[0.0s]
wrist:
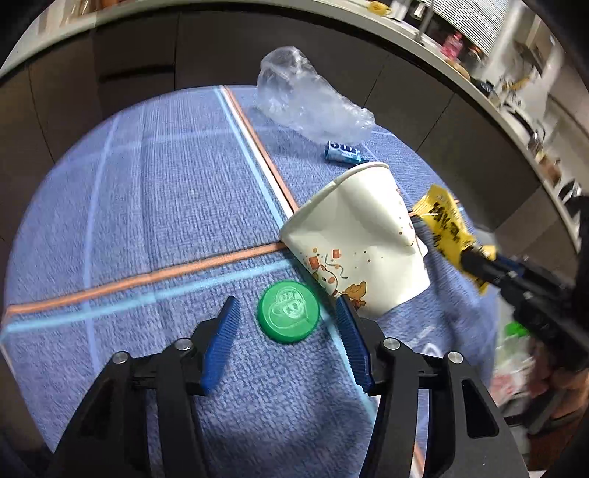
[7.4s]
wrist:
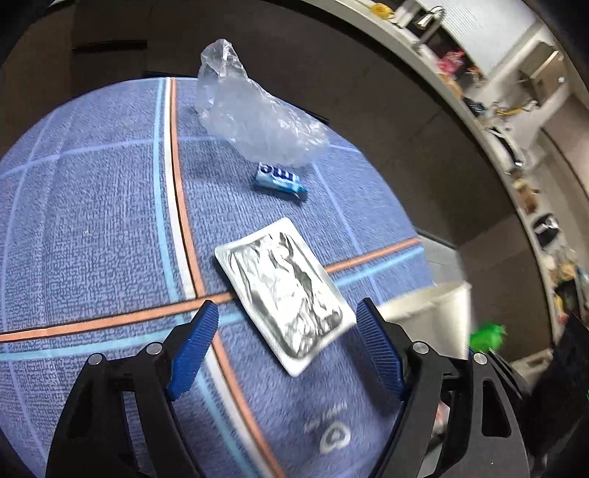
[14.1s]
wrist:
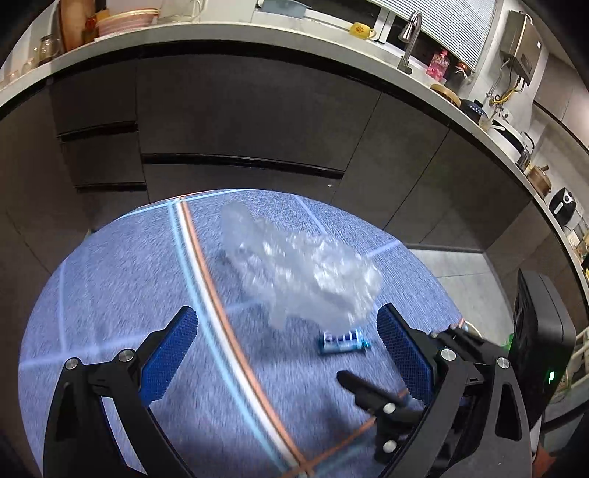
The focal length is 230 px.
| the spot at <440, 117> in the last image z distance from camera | 543 millimeters |
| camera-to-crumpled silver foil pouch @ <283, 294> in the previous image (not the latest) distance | 144 millimeters |
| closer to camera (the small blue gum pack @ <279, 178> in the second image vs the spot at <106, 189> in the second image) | The spot at <106, 189> in the second image |
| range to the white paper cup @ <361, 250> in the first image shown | 123 millimeters |
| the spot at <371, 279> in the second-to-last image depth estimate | 200 millimeters |
